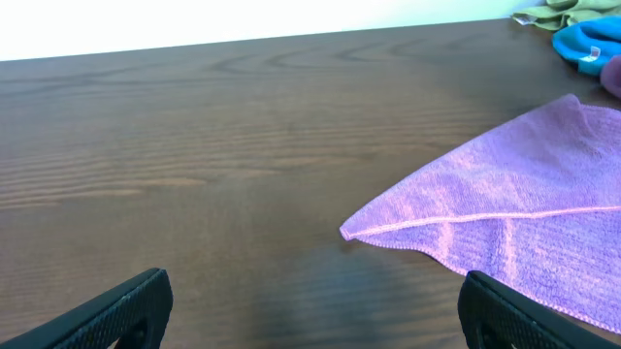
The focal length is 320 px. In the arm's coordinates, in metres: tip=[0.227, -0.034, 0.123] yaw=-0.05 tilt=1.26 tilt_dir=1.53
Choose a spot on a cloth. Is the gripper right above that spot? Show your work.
Cloth: at (507, 208)
Where the gripper would land: below the picture
Gap right in the picture ~ 0.178 m
Gap up in the picture ~ 0.141 m
Picture right, in the arm's axes = (cos(yaw), sin(yaw)) = (cos(-0.05), sin(-0.05)) = (0.999, -0.050)
Picture up, in the arm's axes = (-sin(yaw), cos(yaw)) = (0.050, 0.999)
Move = gap right * picture right + gap up * picture up = 0.178 * (0.999, -0.050) + 0.141 * (0.050, 0.999) = (0.185, 0.132) m
Target = tip + move = (0.227, -0.034) + (0.185, 0.132) = (0.412, 0.098) m
Distance to move = sqrt(0.185**2 + 0.132**2) = 0.227 m
Lined up (within 0.02 m)? 0.227 >= 0.02, so no
